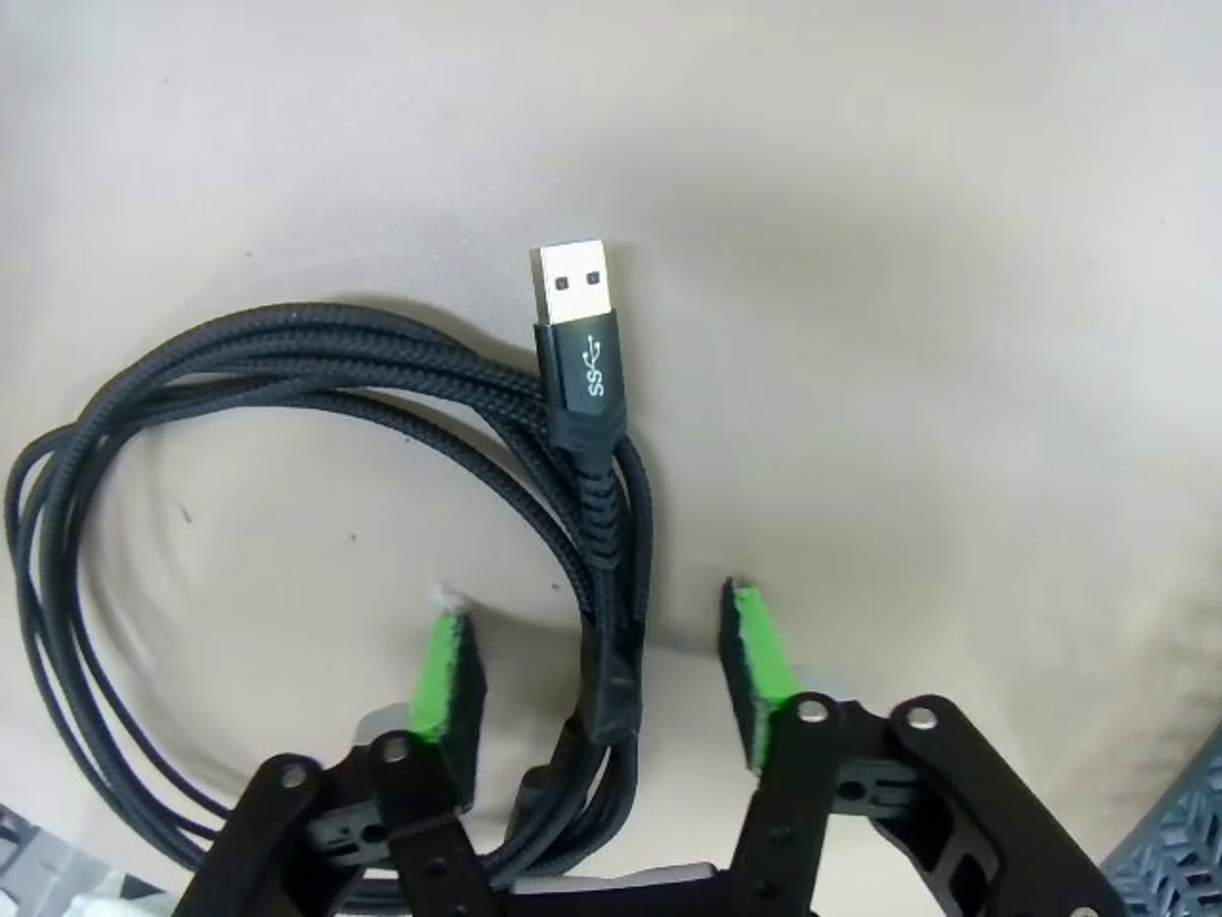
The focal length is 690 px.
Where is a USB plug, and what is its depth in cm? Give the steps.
Location: (577, 316)
Opposite edges: (567, 245), (590, 464)
Span in pixels = sqrt((590 - 567)^2 + (464 - 245)^2) = 220 px
Physical span ≈ 3.6 cm
Depth = focal length * physical span / span in pixels = 690 * 3.6 / 220 = 11.3 cm
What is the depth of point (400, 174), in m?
0.114
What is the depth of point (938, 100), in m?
0.109
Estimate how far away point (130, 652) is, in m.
0.158
